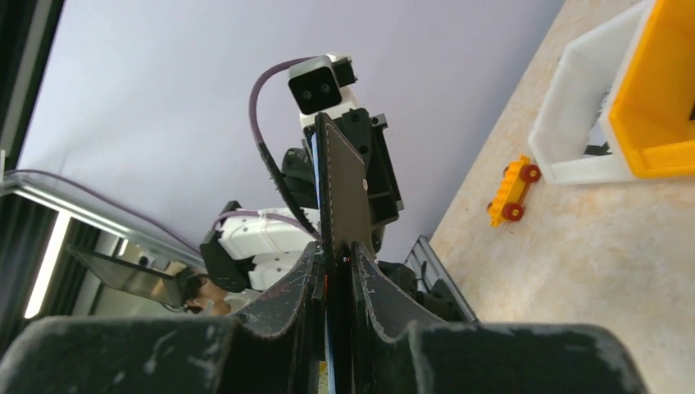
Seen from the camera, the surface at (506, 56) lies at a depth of 767mm.
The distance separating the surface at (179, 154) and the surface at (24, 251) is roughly 2892mm.
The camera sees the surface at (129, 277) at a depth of 798mm.
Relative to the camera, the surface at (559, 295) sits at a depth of 400mm.
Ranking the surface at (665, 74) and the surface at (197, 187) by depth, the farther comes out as the surface at (197, 187).
